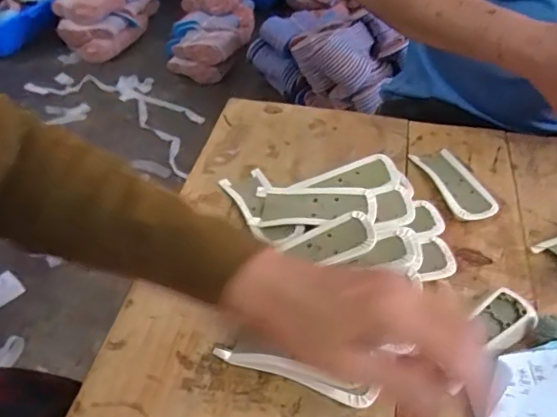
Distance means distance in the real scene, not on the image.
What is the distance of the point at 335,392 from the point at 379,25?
59.22 inches

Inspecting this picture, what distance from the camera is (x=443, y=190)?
19.79 inches

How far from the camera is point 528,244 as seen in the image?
0.463 metres

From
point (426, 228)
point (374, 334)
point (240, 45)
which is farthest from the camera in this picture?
point (240, 45)

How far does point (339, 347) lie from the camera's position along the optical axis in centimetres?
24.7

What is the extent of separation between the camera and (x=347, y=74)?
65.50 inches

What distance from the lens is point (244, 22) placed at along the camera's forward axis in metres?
2.133

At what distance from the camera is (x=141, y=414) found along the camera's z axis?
0.364 m

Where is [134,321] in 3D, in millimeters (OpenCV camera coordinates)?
(-118, 94, 414)

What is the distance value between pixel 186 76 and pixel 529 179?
1641mm

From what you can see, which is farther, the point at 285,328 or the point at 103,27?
the point at 103,27

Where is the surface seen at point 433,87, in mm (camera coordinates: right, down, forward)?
(273, -215, 838)

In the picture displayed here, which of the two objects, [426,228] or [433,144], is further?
[433,144]

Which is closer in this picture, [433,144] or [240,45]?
[433,144]

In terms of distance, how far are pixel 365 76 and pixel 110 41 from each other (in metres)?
1.047

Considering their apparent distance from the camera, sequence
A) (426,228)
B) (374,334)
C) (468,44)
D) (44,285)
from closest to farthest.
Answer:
(374,334)
(426,228)
(468,44)
(44,285)

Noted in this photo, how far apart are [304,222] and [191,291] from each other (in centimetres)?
16.5

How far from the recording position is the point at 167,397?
0.372 m

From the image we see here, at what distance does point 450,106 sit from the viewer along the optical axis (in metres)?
0.766

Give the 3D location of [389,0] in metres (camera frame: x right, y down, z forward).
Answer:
(0.134, -0.251, 0.576)

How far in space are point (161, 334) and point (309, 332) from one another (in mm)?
195

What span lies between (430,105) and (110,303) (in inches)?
38.25

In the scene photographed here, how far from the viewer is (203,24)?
82.51 inches
